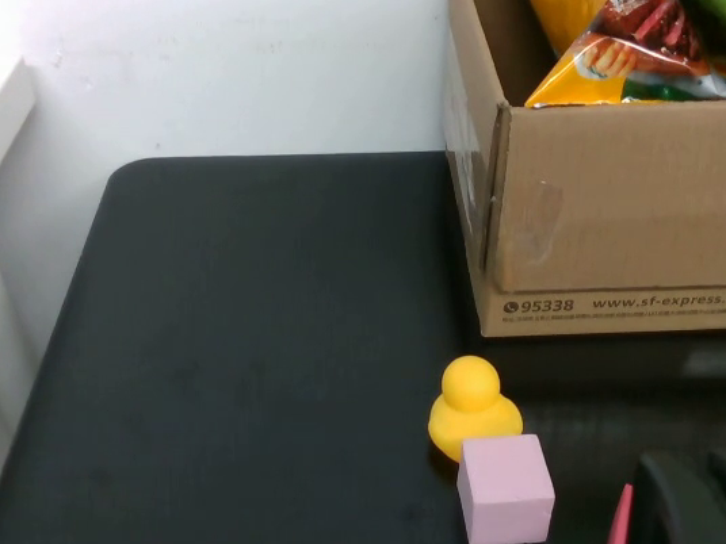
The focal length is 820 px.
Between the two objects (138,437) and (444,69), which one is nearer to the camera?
(138,437)

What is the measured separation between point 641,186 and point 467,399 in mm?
141

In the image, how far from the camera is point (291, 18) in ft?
1.932

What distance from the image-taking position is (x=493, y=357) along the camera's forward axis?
477 millimetres

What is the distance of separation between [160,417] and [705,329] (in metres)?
0.324

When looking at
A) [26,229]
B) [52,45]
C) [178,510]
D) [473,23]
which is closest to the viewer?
[178,510]

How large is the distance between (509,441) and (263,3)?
1.180 feet

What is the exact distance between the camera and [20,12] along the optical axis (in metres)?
0.582

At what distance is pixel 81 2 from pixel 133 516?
1.200 ft

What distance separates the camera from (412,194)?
2.011 feet

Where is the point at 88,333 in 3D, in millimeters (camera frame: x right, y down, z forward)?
(-164, 37, 492)

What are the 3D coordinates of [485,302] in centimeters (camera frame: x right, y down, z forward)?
(7.2, 1.8, 47.8)

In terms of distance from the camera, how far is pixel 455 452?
1.345ft

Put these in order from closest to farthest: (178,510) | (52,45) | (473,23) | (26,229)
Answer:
(178,510)
(473,23)
(52,45)
(26,229)

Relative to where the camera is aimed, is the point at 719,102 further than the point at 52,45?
No

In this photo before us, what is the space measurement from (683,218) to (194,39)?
359 mm

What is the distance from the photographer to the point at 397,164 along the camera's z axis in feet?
2.122

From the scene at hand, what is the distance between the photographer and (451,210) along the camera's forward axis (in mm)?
597

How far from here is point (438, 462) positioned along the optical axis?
414 millimetres

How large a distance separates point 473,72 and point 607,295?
0.492 ft

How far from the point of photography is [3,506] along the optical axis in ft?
1.295

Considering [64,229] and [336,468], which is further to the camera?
[64,229]

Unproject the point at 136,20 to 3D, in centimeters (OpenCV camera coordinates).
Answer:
(-15.9, -17.6, 58.7)
